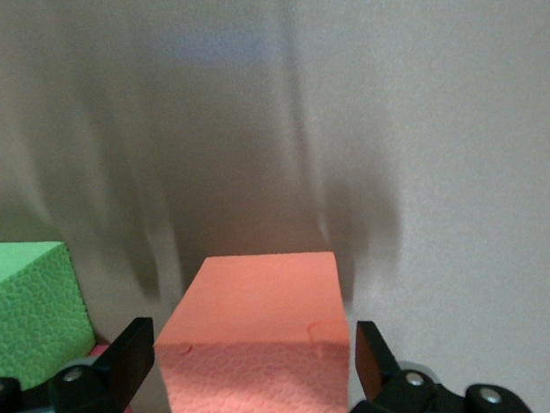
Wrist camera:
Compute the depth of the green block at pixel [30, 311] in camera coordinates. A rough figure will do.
~6 in.

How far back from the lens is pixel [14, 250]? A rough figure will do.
~6 in.

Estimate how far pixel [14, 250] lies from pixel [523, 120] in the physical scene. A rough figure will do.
~9 in.

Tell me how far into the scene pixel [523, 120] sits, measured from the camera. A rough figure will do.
~5 in.

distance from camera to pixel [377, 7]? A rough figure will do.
~5 in.

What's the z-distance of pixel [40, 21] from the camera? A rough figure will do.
~5 in.

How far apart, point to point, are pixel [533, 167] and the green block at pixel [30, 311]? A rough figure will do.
~8 in.

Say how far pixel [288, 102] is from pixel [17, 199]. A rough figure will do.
~5 in.

